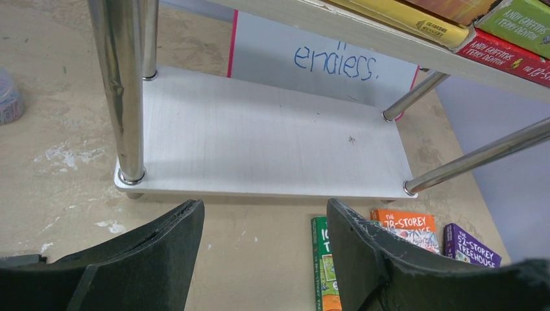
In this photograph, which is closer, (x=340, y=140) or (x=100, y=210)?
(x=100, y=210)

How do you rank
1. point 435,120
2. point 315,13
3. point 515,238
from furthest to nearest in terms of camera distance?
point 435,120 → point 515,238 → point 315,13

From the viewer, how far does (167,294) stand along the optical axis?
0.327 ft

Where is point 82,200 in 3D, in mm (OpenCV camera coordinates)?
(-258, 55, 361)

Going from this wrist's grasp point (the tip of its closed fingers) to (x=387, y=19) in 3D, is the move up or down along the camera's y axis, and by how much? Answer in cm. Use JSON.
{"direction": "up", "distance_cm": 10.0}

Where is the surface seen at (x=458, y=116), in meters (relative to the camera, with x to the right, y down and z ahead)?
(0.520, -0.120, 0.803)

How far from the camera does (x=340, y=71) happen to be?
1.800ft

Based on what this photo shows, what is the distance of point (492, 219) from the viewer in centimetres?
69.2

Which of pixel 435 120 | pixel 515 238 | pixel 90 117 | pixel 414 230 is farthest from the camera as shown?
pixel 435 120

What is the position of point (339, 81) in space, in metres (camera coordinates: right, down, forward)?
(0.121, -0.153, 0.558)

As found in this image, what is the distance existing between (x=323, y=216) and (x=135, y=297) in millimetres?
440

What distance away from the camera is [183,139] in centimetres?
38.3

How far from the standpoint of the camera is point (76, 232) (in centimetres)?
34.3

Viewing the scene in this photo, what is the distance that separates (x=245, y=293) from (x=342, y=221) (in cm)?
33.2

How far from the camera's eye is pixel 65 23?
456mm

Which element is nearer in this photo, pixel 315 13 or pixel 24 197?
pixel 315 13

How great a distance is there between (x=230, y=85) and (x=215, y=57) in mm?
140

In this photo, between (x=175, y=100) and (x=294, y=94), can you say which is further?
(x=294, y=94)

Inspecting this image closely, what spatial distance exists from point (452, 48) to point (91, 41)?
0.53 metres

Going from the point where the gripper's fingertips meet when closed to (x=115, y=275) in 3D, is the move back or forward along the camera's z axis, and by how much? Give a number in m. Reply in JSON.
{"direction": "back", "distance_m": 0.081}

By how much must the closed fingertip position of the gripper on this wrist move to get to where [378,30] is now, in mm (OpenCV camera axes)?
(63, -95, 5)

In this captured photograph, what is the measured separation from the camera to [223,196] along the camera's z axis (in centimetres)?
43.8

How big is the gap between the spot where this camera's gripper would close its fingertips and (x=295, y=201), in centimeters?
34.4

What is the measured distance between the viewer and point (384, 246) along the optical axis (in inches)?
3.28

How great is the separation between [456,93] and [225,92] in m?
0.72

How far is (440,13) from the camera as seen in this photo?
5.85 inches

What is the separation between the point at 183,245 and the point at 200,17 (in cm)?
59.1
